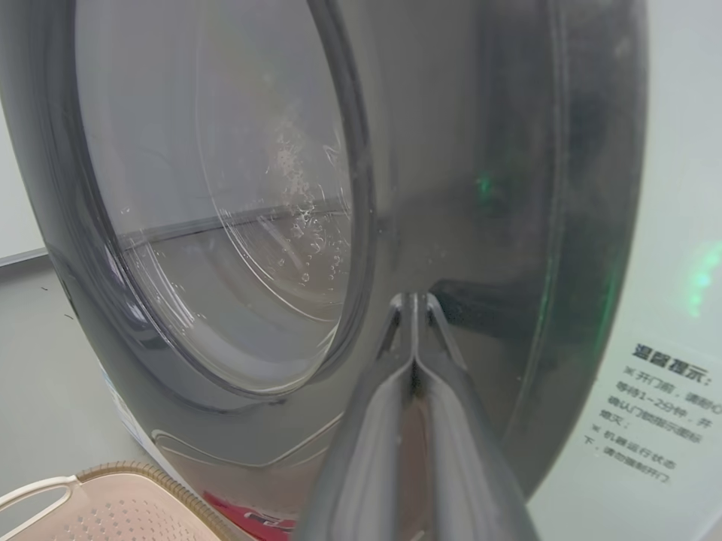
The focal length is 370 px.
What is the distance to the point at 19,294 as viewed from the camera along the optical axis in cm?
85.5

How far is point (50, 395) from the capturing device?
2.057 feet

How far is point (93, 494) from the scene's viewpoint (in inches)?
14.59

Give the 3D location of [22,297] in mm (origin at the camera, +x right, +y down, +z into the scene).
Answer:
(-730, 59, 842)

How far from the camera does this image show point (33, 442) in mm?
549

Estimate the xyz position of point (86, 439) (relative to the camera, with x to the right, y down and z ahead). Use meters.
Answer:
(-0.397, 0.245, 0.562)

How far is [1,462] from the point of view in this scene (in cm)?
51.7

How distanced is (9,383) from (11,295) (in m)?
0.31

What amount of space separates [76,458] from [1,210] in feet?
2.35

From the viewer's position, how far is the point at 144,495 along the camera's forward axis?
14.49 inches

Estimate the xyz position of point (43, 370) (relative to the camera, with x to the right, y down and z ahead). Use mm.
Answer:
(-547, 172, 674)

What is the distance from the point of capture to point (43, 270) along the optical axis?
951 millimetres

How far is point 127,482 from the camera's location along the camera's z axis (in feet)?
1.22

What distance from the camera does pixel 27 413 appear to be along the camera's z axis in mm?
592

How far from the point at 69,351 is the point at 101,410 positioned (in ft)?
0.61
